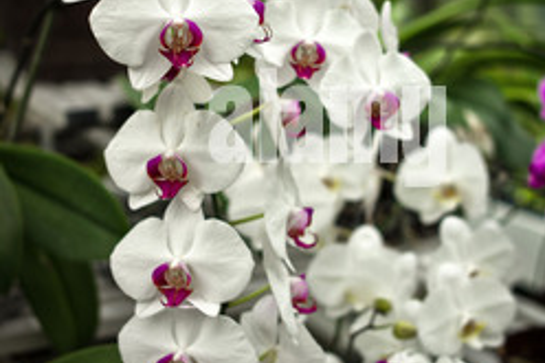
Operator: What depth would a depth sensor at the camera report for the hanging flower cluster seen at (205, 155)?
(A) 86 cm (B) 160 cm
Robot: A
Operator: Report the depth value at the white orchid flower seen at (174, 23).
(A) 85 cm (B) 52 cm (C) 137 cm
Robot: A
